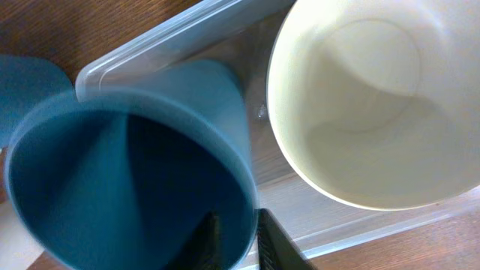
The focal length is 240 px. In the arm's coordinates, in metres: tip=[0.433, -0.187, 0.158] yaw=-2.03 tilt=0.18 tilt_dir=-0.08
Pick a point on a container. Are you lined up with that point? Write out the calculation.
Container: pixel (223, 30)
Spot straight below the gripper: (250, 122)
Error right in the picture ≈ -0.026 m
Error up in the picture ≈ 0.087 m
Picture right, in the arm's axes = (cos(yaw), sin(yaw)) = (cos(-2.03), sin(-2.03)) = (-0.443, -0.896)
Picture up, in the arm's axes = (-sin(yaw), cos(yaw)) = (0.896, -0.443)
Move = error right · picture right + error up · picture up = -0.026 · (-0.443, -0.896) + 0.087 · (0.896, -0.443) = (0.089, -0.015) m
Goal = tip + move = (0.433, -0.187) + (0.089, -0.015) = (0.522, -0.202) m
Distance to move = √(0.089² + (-0.015)²) = 0.090 m
Lined up (within 0.02 m)? 0.090 ≥ 0.02, so no
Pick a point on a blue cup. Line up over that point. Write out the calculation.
Blue cup: pixel (34, 79)
Spot straight below the gripper: (250, 122)
Error right in the picture ≈ -0.187 m
Error up in the picture ≈ 0.045 m
Picture right, in the arm's axes = (cos(yaw), sin(yaw)) = (cos(-2.03), sin(-2.03)) = (-0.443, -0.896)
Picture up, in the arm's axes = (-sin(yaw), cos(yaw)) = (0.896, -0.443)
Move = error right · picture right + error up · picture up = -0.187 · (-0.443, -0.896) + 0.045 · (0.896, -0.443) = (0.123, 0.148) m
Goal = tip + move = (0.433, -0.187) + (0.123, 0.148) = (0.556, -0.039) m
Distance to move = √(0.123² + 0.148²) = 0.192 m
Already lined up (within 0.02 m)? 0.192 ≥ 0.02, so no
